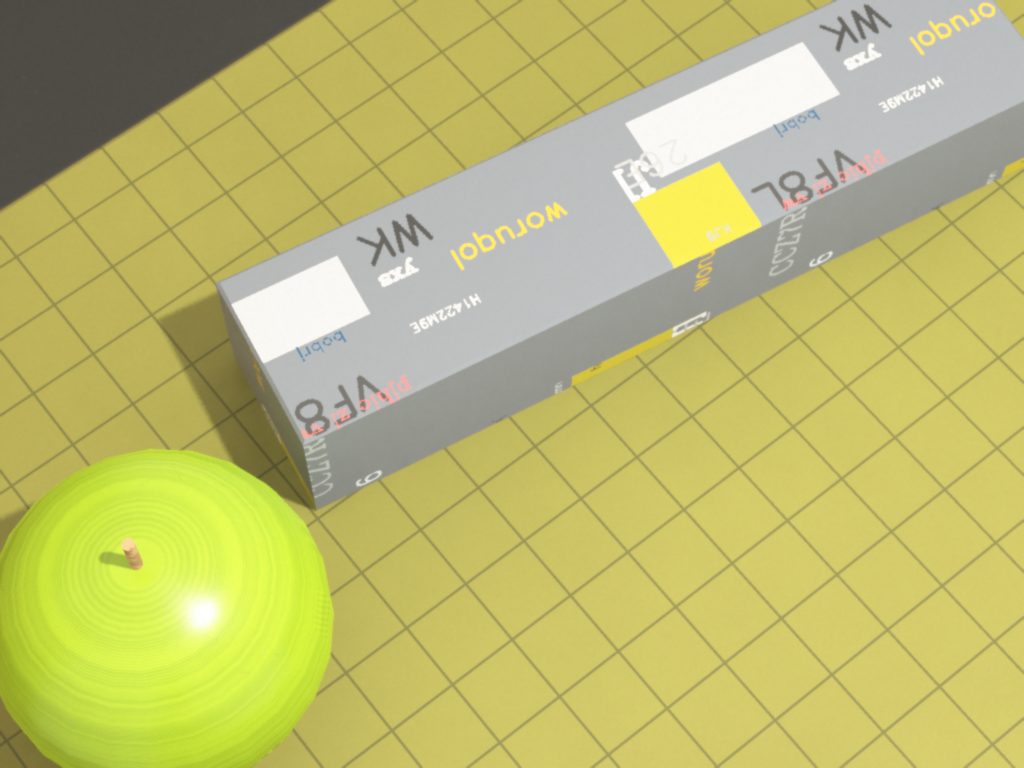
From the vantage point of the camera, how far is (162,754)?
0.402m

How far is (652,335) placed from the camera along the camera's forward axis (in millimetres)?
484

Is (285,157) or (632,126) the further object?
(285,157)

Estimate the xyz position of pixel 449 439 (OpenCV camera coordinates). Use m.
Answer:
(-0.014, 0.012, 0.476)

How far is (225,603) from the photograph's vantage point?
1.311 feet

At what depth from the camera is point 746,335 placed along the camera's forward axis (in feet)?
1.615

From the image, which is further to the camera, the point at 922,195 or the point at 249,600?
the point at 922,195

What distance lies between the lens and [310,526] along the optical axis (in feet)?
1.545

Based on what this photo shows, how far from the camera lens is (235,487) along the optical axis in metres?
0.416

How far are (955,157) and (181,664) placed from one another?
214 mm

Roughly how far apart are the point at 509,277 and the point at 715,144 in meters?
0.057

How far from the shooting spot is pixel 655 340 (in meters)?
0.487

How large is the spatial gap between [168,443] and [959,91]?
0.196m

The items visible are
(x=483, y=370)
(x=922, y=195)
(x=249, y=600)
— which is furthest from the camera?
(x=922, y=195)

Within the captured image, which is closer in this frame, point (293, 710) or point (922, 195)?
point (293, 710)

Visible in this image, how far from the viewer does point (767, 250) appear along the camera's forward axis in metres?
0.476

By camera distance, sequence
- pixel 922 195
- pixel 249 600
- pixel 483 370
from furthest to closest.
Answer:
pixel 922 195
pixel 483 370
pixel 249 600

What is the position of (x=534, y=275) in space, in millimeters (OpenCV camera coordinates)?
(5, -23, 457)

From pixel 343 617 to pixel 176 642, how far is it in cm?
7.1

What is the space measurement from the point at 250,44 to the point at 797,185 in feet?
3.453

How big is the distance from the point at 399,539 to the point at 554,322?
0.061 meters

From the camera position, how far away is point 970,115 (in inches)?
18.70

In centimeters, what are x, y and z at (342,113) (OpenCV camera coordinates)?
(-4.1, -6.6, 51.8)
